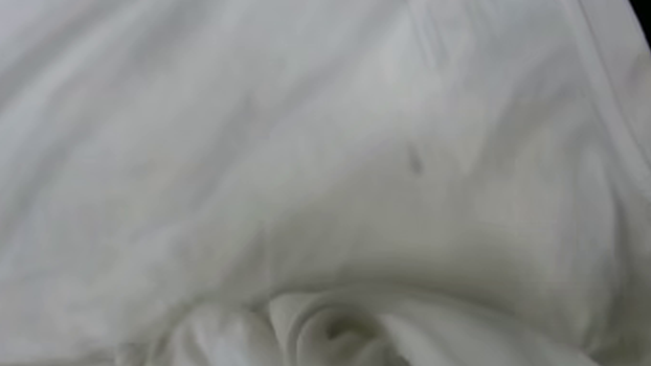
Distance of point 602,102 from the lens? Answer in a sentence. The picture puts point 602,102 at a depth of 7.4 inches.
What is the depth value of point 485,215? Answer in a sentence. Along the camera's viewing axis, point 485,215 is 8.3 inches out.
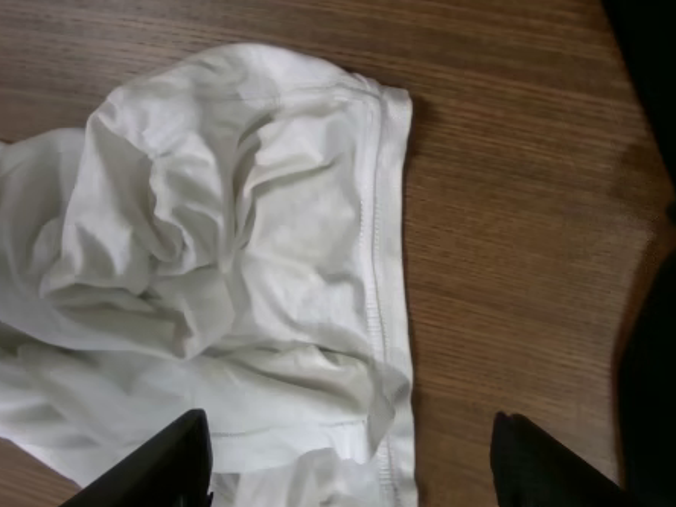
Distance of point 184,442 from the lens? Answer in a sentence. The picture puts point 184,442 at a depth of 3.2 inches.
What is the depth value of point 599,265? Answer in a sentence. Along the camera's viewing axis, point 599,265 is 8.2 inches out.
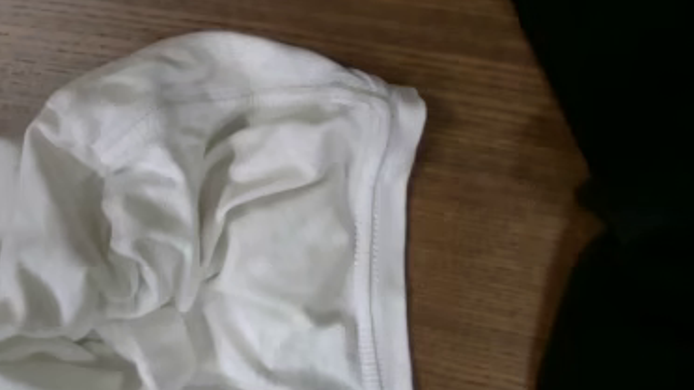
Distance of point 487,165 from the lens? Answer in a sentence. The picture puts point 487,165 at a depth of 8.8 inches.
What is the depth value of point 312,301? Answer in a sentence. Along the camera's viewing axis, point 312,301 is 8.8 inches out.
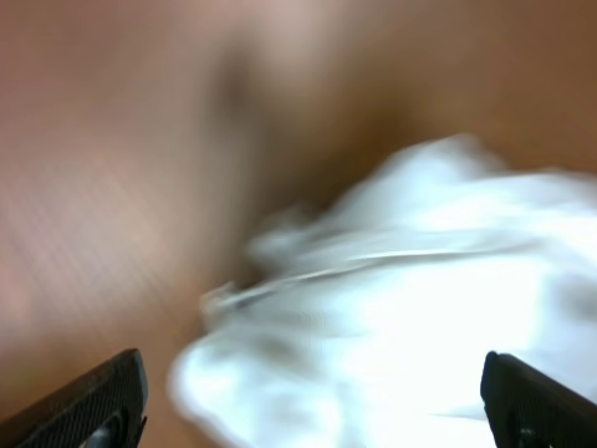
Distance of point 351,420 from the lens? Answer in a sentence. The picture puts point 351,420 at a depth of 10.4 inches.
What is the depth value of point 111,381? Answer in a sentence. Along the camera's viewing axis, point 111,381 is 3.2 inches out.
